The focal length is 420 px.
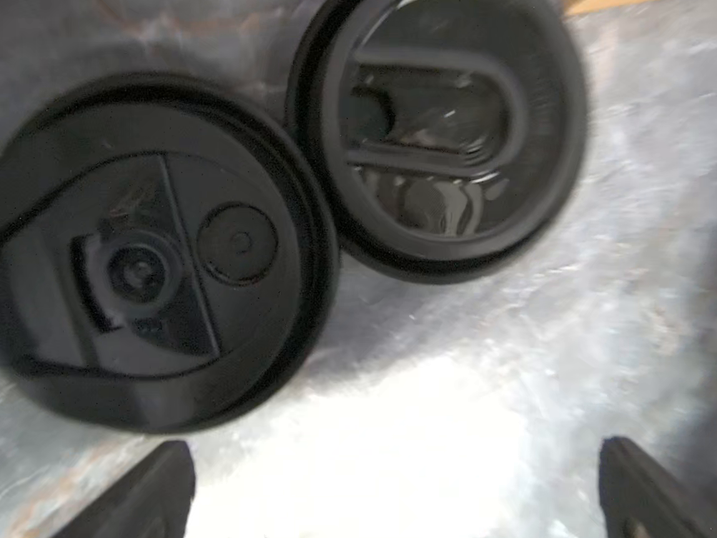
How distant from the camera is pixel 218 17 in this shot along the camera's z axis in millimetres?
123

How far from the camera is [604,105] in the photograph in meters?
0.151

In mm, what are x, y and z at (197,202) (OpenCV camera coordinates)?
(-39, -16, 104)

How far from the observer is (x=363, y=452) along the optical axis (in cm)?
14.5

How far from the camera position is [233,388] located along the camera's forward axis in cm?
10.8

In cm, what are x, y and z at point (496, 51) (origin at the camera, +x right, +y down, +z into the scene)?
(3.7, -5.4, 10.5)

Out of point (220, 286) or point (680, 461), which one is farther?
point (680, 461)

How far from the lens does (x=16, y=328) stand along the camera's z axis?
10.3cm

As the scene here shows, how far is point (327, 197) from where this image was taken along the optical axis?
109 mm

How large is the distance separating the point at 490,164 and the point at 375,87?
0.035 m

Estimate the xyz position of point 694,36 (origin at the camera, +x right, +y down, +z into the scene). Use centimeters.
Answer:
(13.9, -8.9, 15.6)

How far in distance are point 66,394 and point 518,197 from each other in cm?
11.7

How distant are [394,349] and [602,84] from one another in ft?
0.401

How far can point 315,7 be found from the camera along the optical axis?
127 mm

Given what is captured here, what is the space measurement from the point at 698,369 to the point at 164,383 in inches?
7.90

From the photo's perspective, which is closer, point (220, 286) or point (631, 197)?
point (220, 286)

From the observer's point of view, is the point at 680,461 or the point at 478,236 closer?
the point at 478,236

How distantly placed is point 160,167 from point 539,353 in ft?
0.448

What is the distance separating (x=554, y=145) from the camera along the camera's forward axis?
0.110 meters

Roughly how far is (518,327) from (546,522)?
0.233 feet

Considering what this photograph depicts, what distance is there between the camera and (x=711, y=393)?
175 mm
